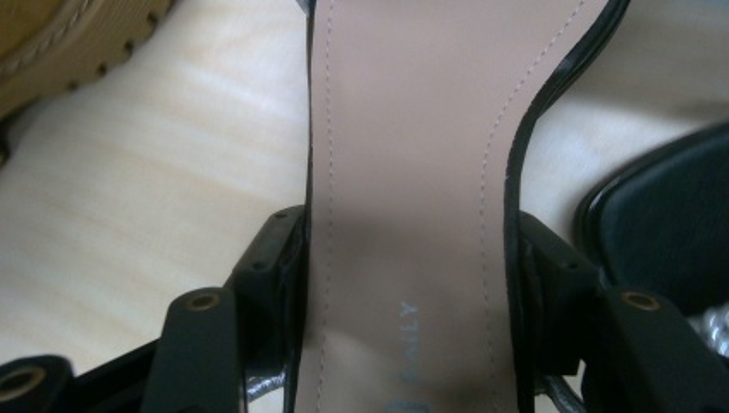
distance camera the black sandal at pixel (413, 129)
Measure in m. 0.086 metres
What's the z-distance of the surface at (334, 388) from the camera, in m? 0.082 metres
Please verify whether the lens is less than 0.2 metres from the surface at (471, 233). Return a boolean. true
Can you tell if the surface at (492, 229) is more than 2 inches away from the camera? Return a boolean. true
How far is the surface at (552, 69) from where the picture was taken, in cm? 8.2 centimetres
